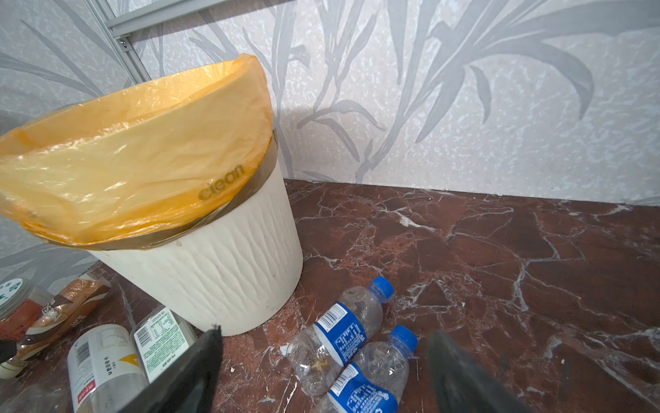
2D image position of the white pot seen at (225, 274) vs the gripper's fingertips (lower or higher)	higher
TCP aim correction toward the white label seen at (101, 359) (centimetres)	left: 28.1, then down: 21.0
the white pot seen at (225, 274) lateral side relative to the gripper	left
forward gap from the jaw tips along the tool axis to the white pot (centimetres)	14.7
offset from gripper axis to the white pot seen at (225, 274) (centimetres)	left: 10.7, then down: 9.6
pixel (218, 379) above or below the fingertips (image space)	below
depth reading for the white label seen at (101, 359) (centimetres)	29.9
